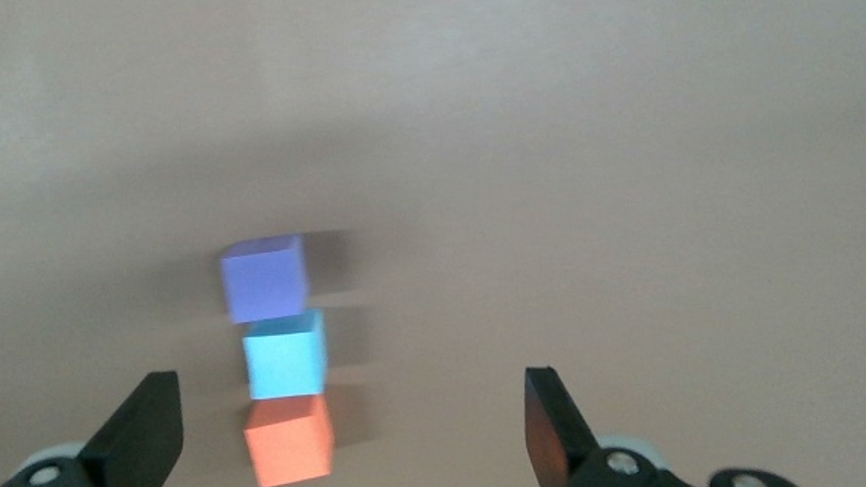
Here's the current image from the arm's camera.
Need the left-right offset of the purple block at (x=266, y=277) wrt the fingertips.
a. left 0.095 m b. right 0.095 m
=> a.
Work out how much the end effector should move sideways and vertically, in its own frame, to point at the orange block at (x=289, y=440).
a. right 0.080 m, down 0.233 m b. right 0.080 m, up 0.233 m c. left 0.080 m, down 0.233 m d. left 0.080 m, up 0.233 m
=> c.
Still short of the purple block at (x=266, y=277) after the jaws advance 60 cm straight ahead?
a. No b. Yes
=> a.
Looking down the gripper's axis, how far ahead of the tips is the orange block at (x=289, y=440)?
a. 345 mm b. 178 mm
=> a.
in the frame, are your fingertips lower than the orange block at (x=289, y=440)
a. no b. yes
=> a.
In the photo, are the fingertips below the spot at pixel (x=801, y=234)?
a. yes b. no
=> a.
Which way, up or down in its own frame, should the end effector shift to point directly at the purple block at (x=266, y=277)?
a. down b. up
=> a.
